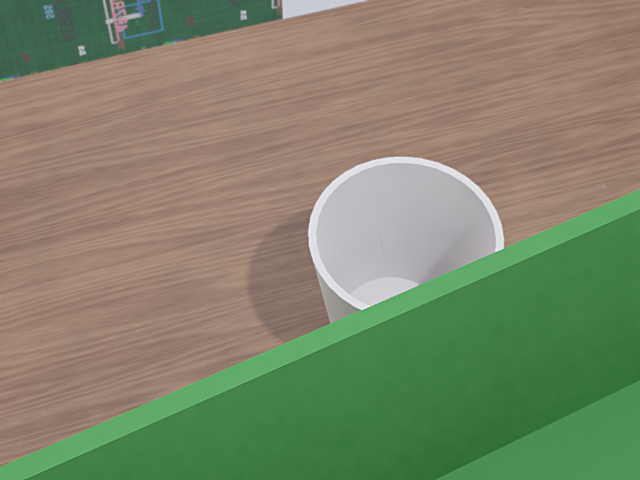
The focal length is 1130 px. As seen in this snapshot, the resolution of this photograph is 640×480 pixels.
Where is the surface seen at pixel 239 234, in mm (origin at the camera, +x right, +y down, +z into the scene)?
(-38, -3, 537)

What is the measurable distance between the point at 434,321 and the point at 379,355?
1.9 cm

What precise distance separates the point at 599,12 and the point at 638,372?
0.743ft

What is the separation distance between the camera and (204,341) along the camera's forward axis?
19.91 inches

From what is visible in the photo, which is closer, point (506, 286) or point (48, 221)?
point (506, 286)

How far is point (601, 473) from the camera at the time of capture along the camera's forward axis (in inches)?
18.59

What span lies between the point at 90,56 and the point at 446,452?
110.0 cm

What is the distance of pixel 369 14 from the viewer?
61.5cm

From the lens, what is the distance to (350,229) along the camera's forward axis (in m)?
0.485

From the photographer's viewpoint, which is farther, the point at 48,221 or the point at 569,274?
the point at 48,221

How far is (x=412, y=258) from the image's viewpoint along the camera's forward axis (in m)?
0.509

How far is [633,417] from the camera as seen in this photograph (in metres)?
0.486

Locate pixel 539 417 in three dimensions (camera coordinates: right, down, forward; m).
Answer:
(0.091, 0.074, 0.468)

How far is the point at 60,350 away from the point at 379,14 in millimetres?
254

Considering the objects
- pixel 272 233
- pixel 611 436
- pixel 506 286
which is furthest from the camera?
pixel 272 233

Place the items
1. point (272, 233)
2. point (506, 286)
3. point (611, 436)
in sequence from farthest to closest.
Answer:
point (272, 233) → point (611, 436) → point (506, 286)

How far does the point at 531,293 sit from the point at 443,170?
11.9 cm

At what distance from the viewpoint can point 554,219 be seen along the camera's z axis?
0.544 m

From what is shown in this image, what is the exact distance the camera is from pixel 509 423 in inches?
17.92

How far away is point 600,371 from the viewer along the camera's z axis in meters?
0.457

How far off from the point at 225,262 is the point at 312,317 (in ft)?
0.164

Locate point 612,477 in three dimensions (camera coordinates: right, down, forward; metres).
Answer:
(0.122, 0.099, 0.471)

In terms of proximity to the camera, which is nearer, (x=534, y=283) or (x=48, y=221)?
(x=534, y=283)
